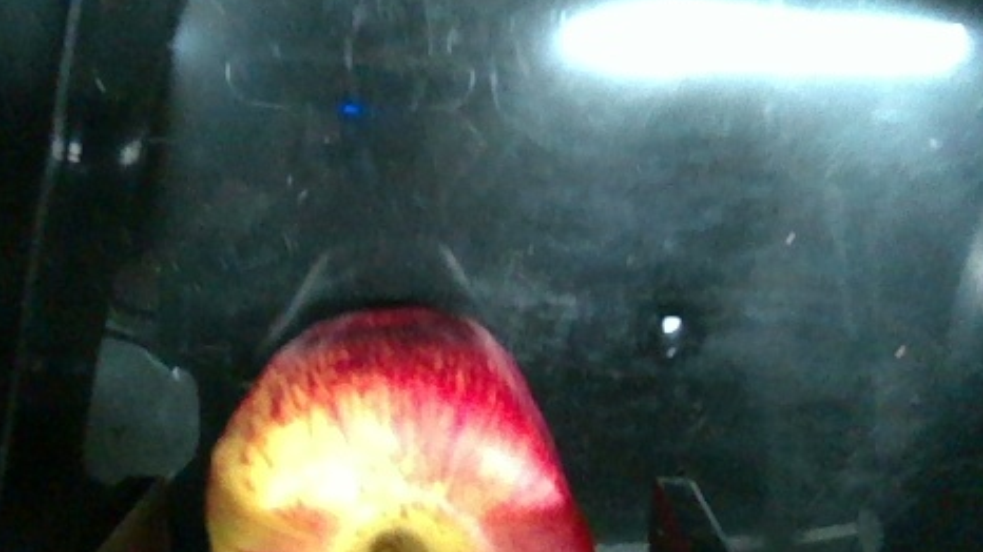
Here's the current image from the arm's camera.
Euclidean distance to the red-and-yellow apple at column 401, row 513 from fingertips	3.9 centimetres.
